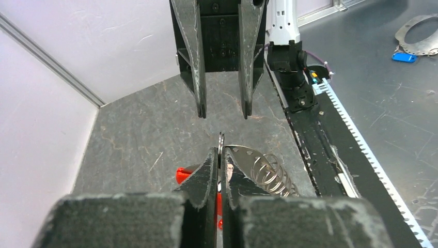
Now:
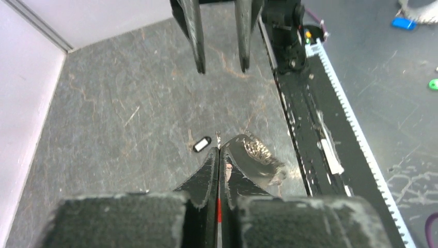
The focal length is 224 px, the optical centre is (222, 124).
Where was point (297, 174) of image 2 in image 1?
hidden
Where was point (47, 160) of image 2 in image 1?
hidden
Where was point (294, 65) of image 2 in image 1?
[303, 104]
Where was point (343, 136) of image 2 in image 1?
[360, 169]
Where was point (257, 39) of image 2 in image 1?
[267, 83]
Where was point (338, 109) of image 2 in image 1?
[351, 143]
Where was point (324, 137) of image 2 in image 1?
[340, 171]
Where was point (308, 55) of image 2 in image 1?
[316, 93]
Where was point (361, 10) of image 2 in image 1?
[361, 49]
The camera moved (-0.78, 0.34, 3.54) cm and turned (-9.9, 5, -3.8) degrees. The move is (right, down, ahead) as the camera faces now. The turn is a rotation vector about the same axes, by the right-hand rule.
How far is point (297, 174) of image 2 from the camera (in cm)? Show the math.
Match in image 1: hidden, so can't triangulate
Depth by eye ≈ 43.0 cm
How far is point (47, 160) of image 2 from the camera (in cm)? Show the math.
Match in image 1: hidden, so can't triangulate
Depth by eye ≈ 61.3 cm
